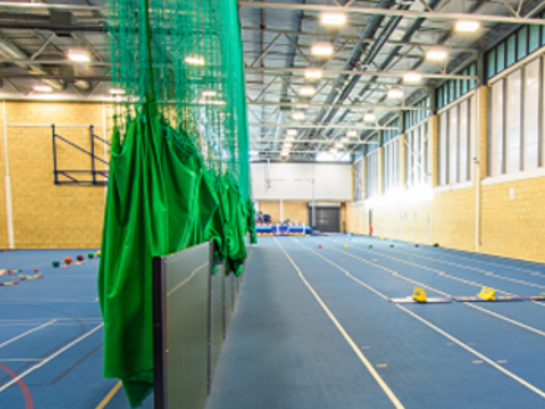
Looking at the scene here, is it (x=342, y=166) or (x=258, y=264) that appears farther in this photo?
(x=342, y=166)

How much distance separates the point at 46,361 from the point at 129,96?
382 centimetres

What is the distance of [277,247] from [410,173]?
8012 mm

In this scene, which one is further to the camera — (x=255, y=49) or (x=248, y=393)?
(x=255, y=49)

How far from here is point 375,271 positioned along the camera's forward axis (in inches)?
598

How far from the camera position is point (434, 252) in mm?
21745

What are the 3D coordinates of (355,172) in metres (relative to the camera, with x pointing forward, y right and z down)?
(48.01, 7.15, -2.60)

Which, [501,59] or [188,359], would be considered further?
[501,59]

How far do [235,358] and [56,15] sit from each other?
1744 cm

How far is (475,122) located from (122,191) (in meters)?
19.7

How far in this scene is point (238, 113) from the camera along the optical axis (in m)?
12.6

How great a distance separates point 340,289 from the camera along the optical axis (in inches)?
463

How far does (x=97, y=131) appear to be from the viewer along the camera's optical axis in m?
27.5

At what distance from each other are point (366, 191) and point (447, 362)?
37916 millimetres

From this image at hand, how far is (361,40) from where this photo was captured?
18241 millimetres

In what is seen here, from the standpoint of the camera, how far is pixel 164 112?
173 inches

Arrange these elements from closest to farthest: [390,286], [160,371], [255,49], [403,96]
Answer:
[160,371]
[390,286]
[255,49]
[403,96]

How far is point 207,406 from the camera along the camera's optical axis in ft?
15.3

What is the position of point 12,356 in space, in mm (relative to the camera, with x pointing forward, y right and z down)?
(6846, -2680, 1678)

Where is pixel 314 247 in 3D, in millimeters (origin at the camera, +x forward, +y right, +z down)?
(28617, 2238, 2144)

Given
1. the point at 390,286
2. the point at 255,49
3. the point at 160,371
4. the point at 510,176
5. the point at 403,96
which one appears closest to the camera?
the point at 160,371

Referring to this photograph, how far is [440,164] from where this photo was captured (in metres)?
25.6

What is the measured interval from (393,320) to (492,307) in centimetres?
195
